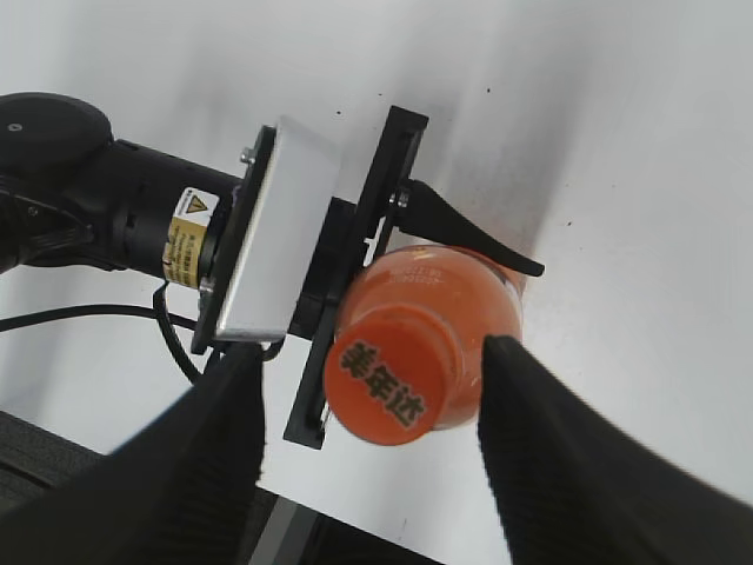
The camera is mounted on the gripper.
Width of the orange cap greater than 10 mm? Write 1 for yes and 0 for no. 1
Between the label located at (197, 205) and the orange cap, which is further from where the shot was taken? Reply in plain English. Between the label located at (197, 205) and the orange cap, the one that lies farther from the camera is the label.
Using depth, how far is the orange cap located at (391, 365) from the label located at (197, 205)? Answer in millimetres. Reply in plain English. The distance of the orange cap located at (391, 365) from the label located at (197, 205) is about 148 mm.
